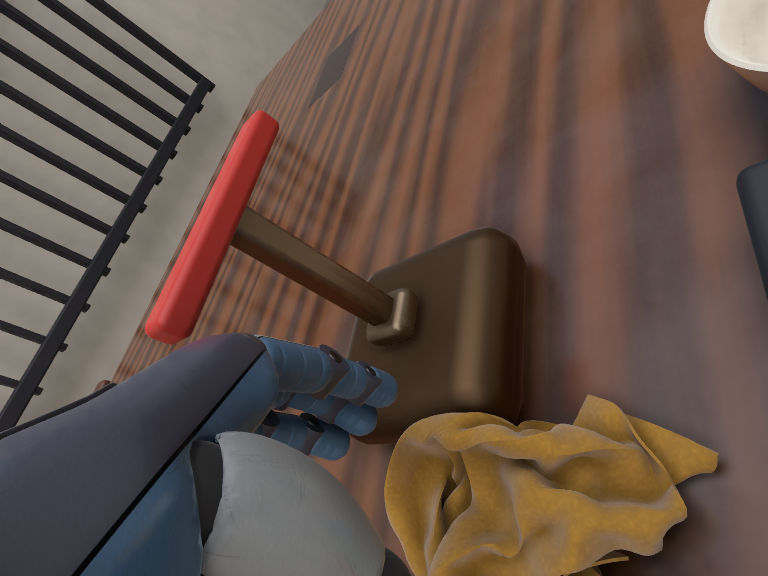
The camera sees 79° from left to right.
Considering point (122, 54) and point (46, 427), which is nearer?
point (46, 427)

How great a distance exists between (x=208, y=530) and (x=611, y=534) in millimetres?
136

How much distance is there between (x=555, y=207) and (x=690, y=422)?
14.4 cm

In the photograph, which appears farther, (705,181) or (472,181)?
(472,181)

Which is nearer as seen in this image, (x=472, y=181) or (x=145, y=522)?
(x=145, y=522)

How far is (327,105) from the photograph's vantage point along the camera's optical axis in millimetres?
769

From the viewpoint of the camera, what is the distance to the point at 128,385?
0.083m

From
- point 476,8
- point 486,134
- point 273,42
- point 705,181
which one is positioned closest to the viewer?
point 705,181

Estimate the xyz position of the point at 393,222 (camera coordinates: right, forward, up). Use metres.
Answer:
(0.009, 0.416, 0.059)

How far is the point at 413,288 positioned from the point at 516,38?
0.914 feet

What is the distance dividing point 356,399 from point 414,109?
1.339ft

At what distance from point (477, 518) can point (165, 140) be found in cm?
256.2

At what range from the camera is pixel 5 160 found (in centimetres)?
201.1

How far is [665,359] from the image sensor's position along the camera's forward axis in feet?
0.627

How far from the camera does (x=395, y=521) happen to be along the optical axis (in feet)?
0.695

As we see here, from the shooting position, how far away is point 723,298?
0.186 m

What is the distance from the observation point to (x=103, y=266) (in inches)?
77.90

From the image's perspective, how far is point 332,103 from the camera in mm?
752

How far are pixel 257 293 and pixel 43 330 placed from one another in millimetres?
1860

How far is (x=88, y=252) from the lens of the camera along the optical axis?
7.006 ft

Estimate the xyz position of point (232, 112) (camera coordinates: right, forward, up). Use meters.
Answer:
(-0.950, 2.899, 1.101)

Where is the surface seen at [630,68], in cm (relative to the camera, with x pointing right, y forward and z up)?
(15.3, 28.6, 13.6)

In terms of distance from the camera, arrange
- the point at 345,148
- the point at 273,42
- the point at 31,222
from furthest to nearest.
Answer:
1. the point at 273,42
2. the point at 31,222
3. the point at 345,148
